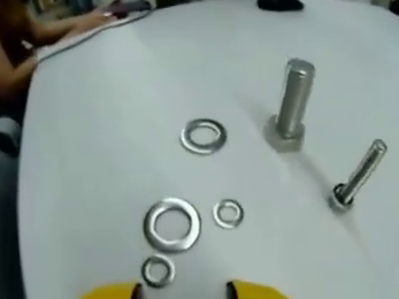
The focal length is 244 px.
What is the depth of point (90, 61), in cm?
29.7
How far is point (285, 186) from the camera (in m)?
0.154
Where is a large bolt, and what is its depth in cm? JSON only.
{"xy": [293, 103], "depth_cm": 14.1}
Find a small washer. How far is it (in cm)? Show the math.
Location: (229, 213)
Opposite edges: (213, 214), (243, 214)
Span in the image = 243 - 213 = 30 px
Real span ≈ 1.9 cm
Depth = focal length · real span / span in the image = 244 · 1.9 / 30 = 15.5 cm
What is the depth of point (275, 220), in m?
0.142
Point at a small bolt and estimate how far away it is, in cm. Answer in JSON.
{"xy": [358, 175], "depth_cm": 11.3}
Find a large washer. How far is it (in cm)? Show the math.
Location: (203, 136)
Opposite edges: (179, 136), (226, 136)
Span in the image = 226 - 179 = 47 px
Real span ≈ 3.6 cm
Depth = focal length · real span / span in the image = 244 · 3.6 / 47 = 18.7 cm
